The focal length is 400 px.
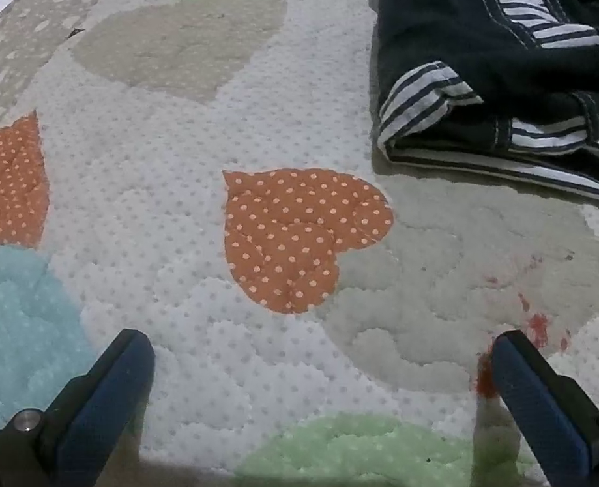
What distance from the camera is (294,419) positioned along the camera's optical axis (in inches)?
4.40

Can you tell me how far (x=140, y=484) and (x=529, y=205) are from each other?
17.5 centimetres

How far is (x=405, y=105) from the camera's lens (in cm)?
13.0

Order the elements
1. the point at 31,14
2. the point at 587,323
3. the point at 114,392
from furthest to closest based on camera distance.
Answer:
the point at 31,14
the point at 587,323
the point at 114,392

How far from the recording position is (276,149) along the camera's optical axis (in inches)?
6.06

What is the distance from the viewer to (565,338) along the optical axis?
0.389ft

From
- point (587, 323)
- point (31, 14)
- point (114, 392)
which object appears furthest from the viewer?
point (31, 14)

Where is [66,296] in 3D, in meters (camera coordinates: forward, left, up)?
(0.123, 0.082, -0.020)

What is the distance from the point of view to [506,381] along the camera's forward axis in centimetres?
9.9

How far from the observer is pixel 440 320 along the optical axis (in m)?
0.123

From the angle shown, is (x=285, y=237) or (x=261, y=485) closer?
(x=261, y=485)

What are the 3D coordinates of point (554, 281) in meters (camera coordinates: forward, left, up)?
(0.129, -0.095, -0.016)

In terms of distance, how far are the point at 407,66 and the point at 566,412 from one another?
122mm

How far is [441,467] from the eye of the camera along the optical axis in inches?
4.11

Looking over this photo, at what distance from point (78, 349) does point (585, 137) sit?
206 millimetres

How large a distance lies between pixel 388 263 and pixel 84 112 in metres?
0.154

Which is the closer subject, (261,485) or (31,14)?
(261,485)

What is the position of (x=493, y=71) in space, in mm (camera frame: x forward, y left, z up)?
(118, -67, 59)

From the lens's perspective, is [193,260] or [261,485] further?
[193,260]

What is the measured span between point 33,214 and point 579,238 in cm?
22.4

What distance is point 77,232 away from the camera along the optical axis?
13.5 cm

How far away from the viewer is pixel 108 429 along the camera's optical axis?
3.29 inches

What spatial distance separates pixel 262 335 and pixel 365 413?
0.040 meters
